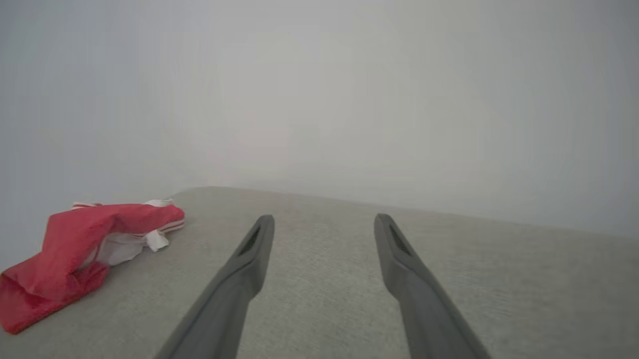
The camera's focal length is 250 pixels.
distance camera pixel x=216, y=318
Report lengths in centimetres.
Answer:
Around 6.6 centimetres.
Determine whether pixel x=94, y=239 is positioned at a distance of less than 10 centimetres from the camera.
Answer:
No.
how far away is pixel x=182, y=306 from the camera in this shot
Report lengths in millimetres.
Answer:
That's 245 millimetres.
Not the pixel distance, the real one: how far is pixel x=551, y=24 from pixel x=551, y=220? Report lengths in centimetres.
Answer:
I'd say 27.6 centimetres.
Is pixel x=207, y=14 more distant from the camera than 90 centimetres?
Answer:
No.
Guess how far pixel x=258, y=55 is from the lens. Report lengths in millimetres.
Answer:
I'd say 458 millimetres.
